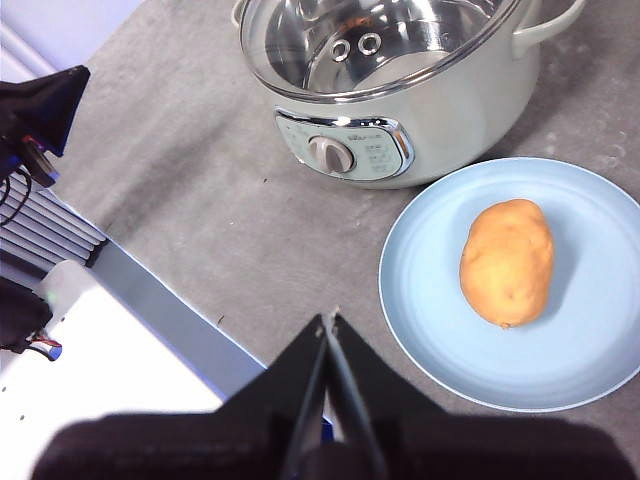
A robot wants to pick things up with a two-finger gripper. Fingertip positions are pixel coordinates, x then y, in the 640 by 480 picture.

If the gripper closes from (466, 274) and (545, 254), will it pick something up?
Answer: No

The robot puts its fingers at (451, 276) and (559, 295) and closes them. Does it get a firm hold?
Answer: Yes

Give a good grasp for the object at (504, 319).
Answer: [[451, 253], [569, 279]]

